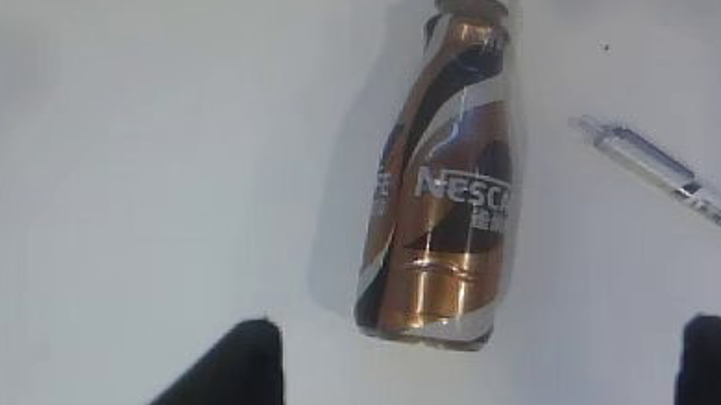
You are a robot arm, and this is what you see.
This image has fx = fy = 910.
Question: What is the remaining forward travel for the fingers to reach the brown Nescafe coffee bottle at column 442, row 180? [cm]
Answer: Close to 22.8 centimeters.

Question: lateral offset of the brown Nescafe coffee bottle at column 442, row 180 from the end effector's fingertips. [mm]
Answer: 13 millimeters to the left or so.

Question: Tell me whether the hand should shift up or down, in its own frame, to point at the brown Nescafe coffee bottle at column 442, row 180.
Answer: Go down.

